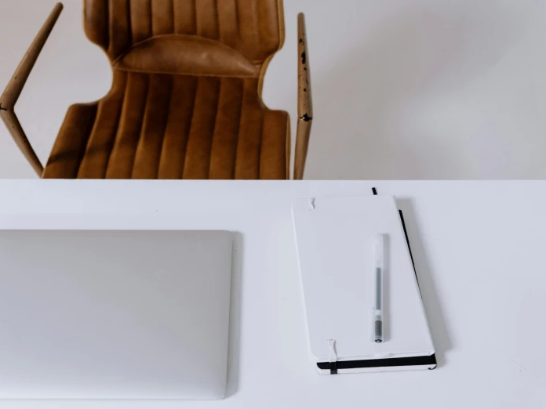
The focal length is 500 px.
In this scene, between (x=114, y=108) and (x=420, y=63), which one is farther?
(x=420, y=63)

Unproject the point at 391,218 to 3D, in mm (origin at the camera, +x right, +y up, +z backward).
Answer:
(185, -21, -781)

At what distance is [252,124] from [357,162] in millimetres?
603

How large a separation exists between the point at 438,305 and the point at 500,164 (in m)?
1.17

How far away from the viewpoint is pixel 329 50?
2006mm

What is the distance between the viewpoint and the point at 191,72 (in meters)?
1.34

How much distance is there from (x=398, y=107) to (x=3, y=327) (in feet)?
5.06

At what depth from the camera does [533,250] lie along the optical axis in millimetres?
774

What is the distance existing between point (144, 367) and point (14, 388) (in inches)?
6.3

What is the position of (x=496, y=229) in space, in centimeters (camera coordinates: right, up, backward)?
(35, -4, -80)

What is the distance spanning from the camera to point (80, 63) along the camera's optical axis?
76.2 inches

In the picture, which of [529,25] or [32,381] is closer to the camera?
[32,381]

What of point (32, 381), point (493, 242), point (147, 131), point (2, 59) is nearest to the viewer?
point (32, 381)

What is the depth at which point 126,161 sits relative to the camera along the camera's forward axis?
3.86 feet

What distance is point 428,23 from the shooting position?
2103 millimetres

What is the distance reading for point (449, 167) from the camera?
5.65 ft

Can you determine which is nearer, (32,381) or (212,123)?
(32,381)

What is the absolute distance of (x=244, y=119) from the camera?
126 centimetres

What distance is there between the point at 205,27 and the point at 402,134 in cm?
85

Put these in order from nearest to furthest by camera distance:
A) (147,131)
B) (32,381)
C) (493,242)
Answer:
(32,381), (493,242), (147,131)

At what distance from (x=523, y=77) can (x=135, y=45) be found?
145 centimetres

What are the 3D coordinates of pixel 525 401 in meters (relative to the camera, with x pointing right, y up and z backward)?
(0.32, -0.25, -0.64)

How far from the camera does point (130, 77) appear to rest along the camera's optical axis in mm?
1322
